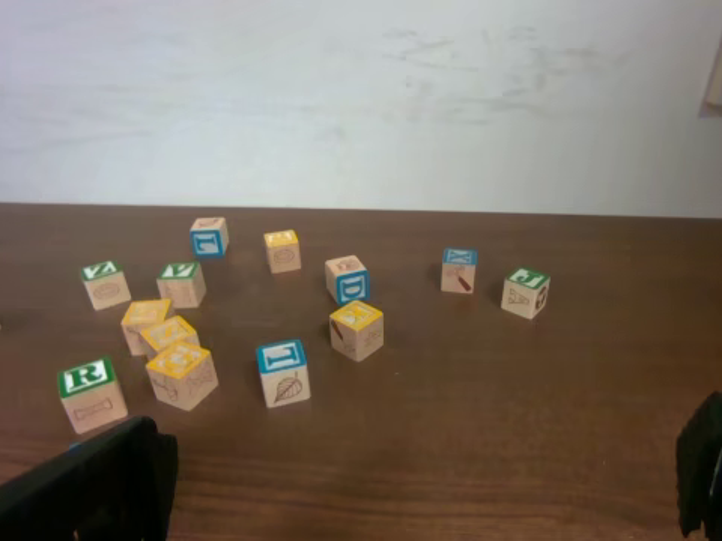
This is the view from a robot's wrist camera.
### Tell me which of the spot at (29, 480) and the spot at (470, 223) sits nearer to the lens.
The spot at (29, 480).

### Find the depth of the spot at (288, 499). Give it in centimeters. Write numbers in words.
Twenty-eight centimetres.

### Based on this photo, what's the distance between the spot at (154, 326) and the spot at (643, 212) in centimeters? Write numbers in words.
Fifty-seven centimetres.

### Is the spot at (154, 326) at less than 50 centimetres from the camera? True or false?
True.

### How far back from the lens is the spot at (643, 212) in centimeters? Write numbers in words.
Sixty centimetres.

### Give me the range from the camera to the spot at (611, 388). Give it in centimeters. Write numbers in words.
Thirty-four centimetres.

